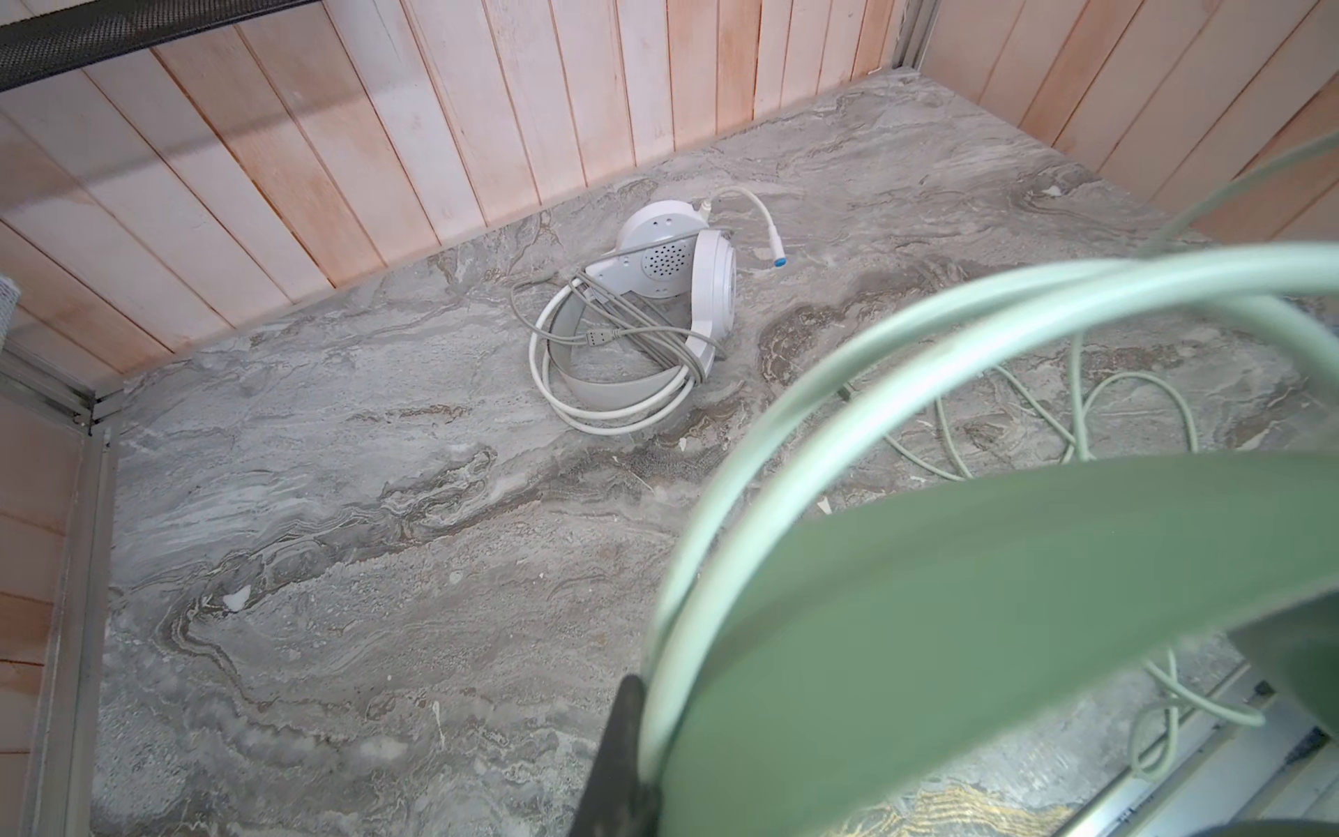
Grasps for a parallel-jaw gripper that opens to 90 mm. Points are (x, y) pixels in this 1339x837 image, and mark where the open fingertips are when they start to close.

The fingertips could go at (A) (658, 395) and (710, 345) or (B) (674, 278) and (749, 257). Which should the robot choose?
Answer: B

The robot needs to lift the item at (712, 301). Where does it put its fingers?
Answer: [[623, 371], [672, 322]]

